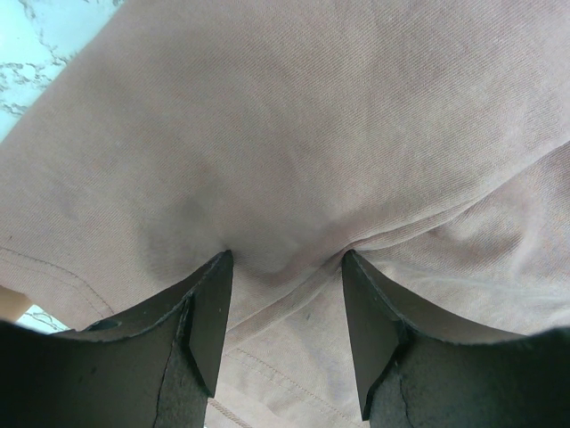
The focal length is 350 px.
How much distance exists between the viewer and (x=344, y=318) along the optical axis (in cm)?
16.5

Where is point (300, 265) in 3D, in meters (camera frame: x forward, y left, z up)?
(0.149, -0.005, -0.021)

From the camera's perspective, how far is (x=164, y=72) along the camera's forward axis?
11.9 centimetres

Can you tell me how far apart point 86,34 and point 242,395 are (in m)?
0.19

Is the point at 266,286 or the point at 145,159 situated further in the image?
the point at 266,286

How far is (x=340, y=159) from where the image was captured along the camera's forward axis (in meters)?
0.13

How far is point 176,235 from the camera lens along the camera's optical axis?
0.15 metres

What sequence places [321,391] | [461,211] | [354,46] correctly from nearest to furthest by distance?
[354,46] < [461,211] < [321,391]

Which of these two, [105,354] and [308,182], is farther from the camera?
[308,182]

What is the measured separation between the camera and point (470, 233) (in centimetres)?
13.4

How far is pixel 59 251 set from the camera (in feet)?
0.51

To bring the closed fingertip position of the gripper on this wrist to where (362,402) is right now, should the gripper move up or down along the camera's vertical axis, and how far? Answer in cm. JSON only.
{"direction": "down", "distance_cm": 4.1}

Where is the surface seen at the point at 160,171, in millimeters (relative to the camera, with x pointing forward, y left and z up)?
(137, 51, 17)

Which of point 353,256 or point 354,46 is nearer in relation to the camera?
point 354,46

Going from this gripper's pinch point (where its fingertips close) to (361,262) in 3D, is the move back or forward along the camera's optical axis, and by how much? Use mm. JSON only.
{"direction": "back", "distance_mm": 25}

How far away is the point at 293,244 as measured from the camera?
0.478 feet

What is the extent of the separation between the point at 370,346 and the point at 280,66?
0.09 m

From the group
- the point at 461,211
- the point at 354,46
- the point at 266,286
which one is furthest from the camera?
the point at 266,286

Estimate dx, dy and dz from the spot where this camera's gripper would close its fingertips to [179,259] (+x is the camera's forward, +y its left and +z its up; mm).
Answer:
(7, 48, -1)

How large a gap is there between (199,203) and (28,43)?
8.0 cm

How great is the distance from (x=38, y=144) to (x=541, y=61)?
0.569ft

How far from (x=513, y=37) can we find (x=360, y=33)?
0.138 ft

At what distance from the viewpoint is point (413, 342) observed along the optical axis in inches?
2.53

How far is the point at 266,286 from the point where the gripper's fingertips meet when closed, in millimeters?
18

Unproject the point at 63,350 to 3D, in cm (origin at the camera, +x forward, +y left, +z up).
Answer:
(4.3, 2.8, -1.7)

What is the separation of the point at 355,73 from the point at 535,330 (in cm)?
14.6

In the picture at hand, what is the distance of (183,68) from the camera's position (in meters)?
0.12
